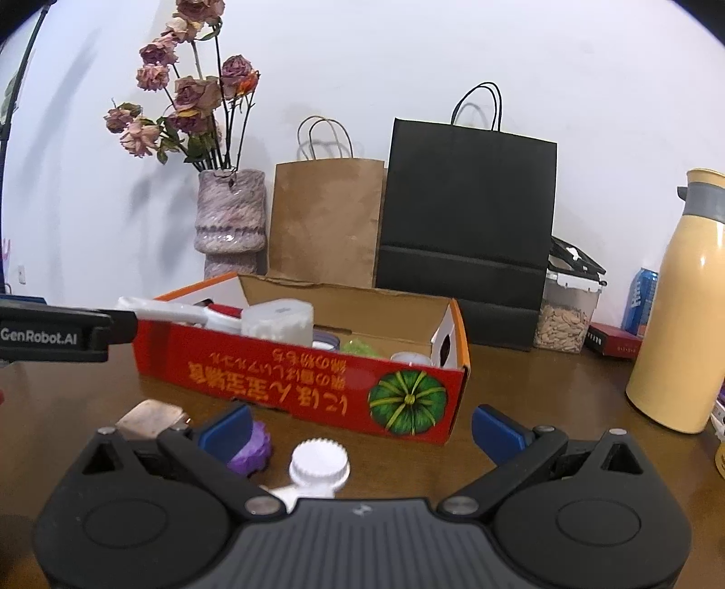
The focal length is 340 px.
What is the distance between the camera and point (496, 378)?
1.257 feet

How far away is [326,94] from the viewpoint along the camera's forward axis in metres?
0.523

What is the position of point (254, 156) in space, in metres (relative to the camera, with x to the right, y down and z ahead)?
(-0.219, -0.341, 0.586)

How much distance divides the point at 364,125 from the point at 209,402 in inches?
20.59

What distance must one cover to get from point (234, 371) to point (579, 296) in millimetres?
490

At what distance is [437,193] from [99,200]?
91.3cm

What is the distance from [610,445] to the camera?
2.74 inches

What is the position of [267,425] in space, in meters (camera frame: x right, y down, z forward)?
(-0.080, 0.081, 0.262)

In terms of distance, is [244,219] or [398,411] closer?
[398,411]

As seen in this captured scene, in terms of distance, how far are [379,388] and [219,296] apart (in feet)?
0.994

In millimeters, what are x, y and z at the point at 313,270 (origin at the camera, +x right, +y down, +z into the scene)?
(-84, -95, 550)

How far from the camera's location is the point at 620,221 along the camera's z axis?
0.487 meters

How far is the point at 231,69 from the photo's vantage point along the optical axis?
0.357m

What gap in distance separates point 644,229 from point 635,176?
109 mm

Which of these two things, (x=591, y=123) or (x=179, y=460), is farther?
(x=591, y=123)

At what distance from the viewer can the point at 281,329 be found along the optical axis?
0.270 m

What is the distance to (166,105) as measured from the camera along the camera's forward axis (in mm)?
574

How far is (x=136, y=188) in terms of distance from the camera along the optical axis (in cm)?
65.7

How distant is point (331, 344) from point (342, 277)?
0.156 meters

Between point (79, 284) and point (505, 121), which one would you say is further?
point (79, 284)

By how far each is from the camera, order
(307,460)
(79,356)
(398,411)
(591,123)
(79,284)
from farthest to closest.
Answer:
(79,284) > (591,123) > (398,411) > (307,460) > (79,356)

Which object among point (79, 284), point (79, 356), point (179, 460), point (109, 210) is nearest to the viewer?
point (179, 460)

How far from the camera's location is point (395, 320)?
1.524 ft
